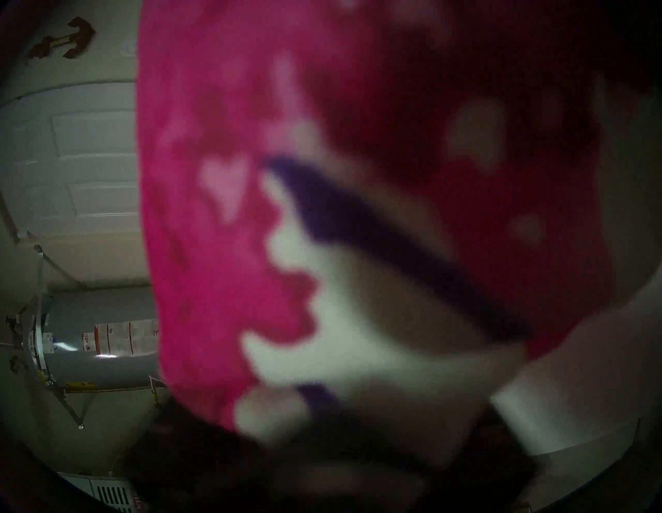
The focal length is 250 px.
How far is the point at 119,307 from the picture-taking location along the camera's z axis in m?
1.293

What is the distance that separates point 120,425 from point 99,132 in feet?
5.539

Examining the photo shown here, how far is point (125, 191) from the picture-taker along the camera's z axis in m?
1.092

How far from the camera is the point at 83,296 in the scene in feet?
4.221

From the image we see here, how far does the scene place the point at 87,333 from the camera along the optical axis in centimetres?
111.5

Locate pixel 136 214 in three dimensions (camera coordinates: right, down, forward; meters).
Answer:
(-1.018, -0.210, 1.212)

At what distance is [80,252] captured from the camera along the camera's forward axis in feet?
3.944

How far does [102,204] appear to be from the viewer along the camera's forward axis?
42.76 inches

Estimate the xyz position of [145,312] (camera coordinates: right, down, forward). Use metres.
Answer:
(-1.043, 0.328, 1.308)

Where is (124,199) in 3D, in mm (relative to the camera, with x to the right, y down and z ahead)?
(-1021, -277, 1119)

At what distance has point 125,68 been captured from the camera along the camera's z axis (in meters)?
0.693

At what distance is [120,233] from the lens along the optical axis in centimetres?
124.4

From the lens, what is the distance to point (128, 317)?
1.252m
